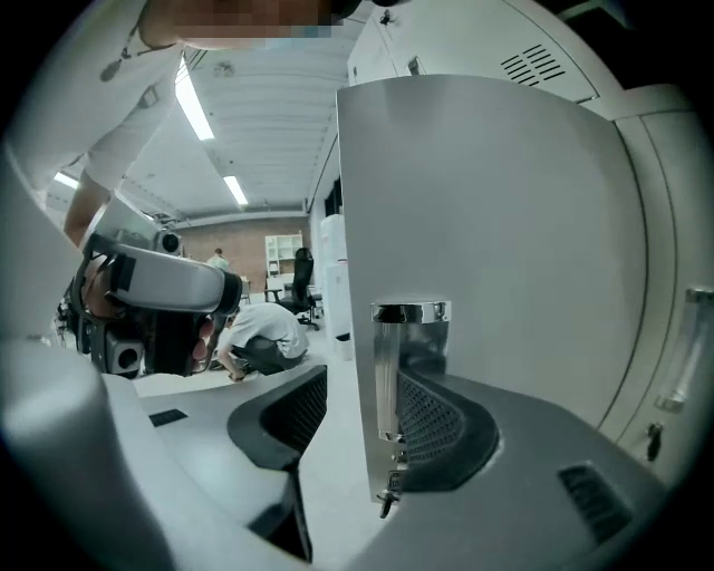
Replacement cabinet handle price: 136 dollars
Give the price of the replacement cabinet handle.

The replacement cabinet handle costs 136 dollars.

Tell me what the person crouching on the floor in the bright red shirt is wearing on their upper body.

The crouching person's shirt is white or light grey, not bright red.

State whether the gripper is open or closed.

Open, around a cabinet door's edge

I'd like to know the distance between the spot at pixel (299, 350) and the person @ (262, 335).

~28 cm.

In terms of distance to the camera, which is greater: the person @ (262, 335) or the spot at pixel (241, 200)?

The spot at pixel (241, 200).

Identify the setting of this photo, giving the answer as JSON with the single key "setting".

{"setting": "indoor office or workshop"}

